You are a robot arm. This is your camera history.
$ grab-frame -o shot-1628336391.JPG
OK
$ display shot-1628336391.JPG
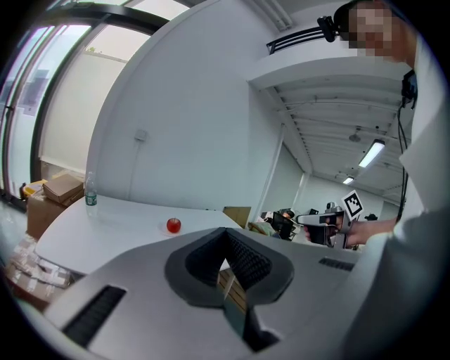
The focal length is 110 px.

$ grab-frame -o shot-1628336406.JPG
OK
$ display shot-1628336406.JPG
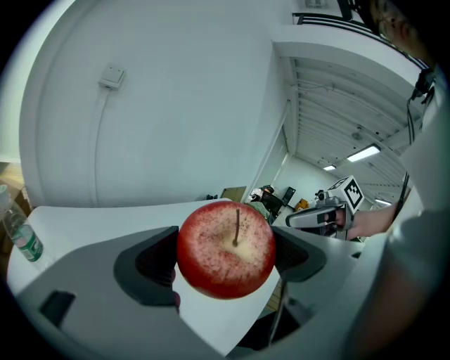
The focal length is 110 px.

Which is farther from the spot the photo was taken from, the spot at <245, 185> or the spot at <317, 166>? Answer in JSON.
{"answer": "spot at <317, 166>"}
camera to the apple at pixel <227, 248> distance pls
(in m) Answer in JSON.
{"answer_m": 0.081}
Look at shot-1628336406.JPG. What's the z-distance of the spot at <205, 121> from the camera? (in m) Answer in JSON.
{"answer_m": 0.573}
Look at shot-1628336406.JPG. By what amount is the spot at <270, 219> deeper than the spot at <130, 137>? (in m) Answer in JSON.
{"answer_m": 1.044}
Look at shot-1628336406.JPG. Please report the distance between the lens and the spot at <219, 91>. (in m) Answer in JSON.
{"answer_m": 0.527}
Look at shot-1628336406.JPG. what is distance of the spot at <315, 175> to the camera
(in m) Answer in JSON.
{"answer_m": 4.444}
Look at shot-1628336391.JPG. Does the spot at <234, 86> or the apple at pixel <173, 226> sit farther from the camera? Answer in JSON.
{"answer": "spot at <234, 86>"}
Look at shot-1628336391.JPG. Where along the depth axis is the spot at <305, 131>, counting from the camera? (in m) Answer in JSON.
{"answer_m": 2.068}
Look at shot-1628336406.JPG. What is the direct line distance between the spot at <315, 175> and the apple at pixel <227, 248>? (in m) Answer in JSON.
{"answer_m": 6.327}
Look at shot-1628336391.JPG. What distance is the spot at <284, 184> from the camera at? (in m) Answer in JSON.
{"answer_m": 3.197}
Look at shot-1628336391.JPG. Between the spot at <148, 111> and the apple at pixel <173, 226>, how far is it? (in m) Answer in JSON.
{"answer_m": 0.777}
